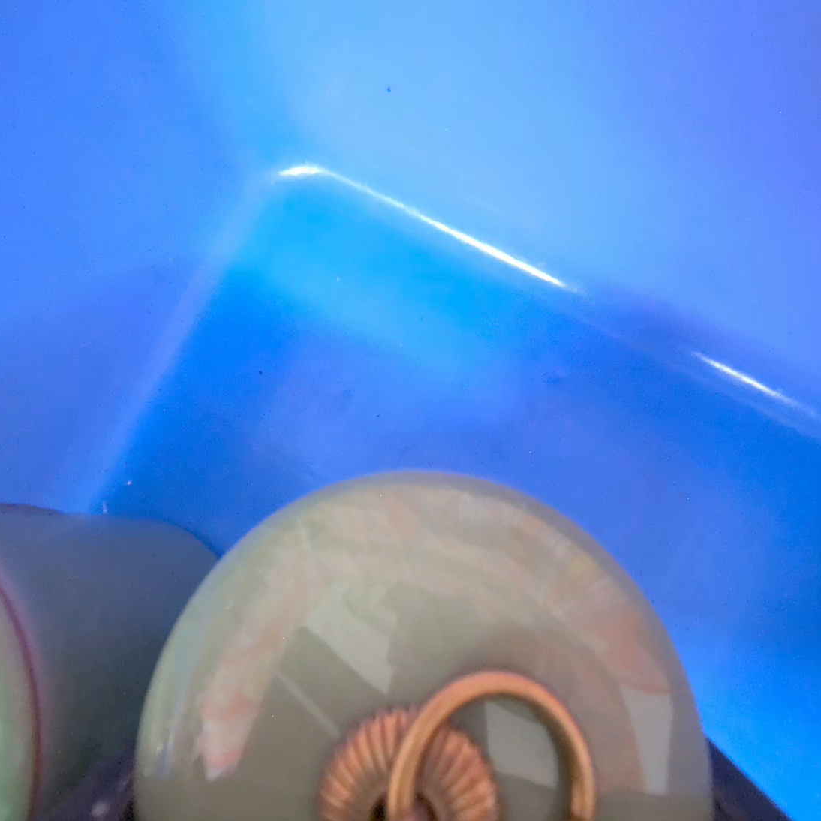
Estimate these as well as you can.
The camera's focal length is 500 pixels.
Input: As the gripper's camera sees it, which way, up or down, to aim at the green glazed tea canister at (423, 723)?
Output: For pointing at the green glazed tea canister at (423, 723), the required shift in the wrist image is up.
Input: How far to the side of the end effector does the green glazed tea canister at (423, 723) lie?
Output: Relative to the jaws, the side-to-side position of the green glazed tea canister at (423, 723) is 1 mm to the left.
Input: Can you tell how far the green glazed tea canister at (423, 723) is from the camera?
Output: The green glazed tea canister at (423, 723) is at a depth of 59 mm.
